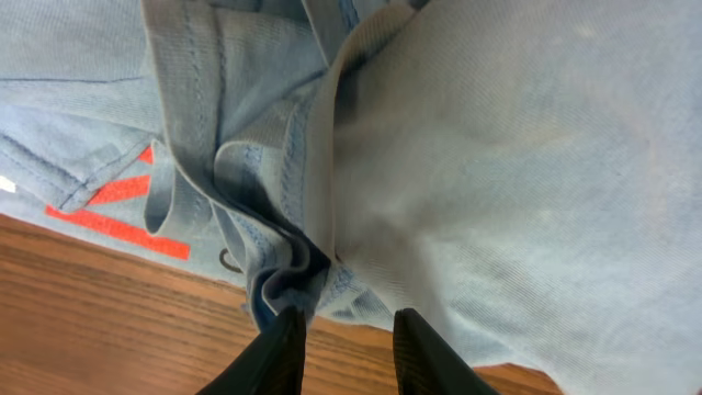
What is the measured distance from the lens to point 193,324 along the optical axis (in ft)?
0.564

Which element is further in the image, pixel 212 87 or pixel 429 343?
pixel 212 87

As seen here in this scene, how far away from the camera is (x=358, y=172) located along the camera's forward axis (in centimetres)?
12.1

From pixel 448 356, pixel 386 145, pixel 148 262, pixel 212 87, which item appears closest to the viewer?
pixel 448 356

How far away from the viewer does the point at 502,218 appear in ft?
0.414

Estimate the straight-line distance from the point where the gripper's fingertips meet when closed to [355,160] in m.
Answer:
0.053

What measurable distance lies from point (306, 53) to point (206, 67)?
2.7 centimetres

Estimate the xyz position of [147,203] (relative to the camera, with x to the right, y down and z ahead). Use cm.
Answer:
(-7.6, 0.3, 13.5)

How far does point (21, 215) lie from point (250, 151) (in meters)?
0.108

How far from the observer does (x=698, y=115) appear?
0.362ft

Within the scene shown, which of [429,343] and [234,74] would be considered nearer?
[429,343]

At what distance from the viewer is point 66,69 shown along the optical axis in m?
0.104

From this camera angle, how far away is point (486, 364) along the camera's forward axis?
162 mm

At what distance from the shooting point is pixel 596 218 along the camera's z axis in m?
0.127

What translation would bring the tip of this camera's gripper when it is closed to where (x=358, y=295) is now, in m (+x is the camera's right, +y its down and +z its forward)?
(0.004, 0.004, 0.044)

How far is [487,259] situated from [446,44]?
78 millimetres

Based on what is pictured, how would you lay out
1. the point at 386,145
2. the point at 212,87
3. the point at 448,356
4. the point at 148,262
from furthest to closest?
the point at 148,262
the point at 386,145
the point at 212,87
the point at 448,356

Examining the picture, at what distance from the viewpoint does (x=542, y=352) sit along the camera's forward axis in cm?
15.9

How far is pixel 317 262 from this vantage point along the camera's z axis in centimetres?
12.6

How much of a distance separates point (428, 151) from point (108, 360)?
0.635 ft

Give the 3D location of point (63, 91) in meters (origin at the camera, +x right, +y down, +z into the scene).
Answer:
(-0.089, -0.033, 0.109)

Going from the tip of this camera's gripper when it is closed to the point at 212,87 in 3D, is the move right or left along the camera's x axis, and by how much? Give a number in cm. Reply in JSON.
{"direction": "left", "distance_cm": 3.6}

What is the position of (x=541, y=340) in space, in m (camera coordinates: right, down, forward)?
(0.085, 0.063, 0.155)

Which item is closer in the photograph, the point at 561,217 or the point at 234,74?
the point at 234,74

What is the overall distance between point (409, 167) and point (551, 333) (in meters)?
0.102

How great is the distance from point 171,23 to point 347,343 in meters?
0.152

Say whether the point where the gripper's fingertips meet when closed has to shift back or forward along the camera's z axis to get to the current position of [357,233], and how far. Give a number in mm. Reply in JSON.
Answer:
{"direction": "forward", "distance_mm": 32}
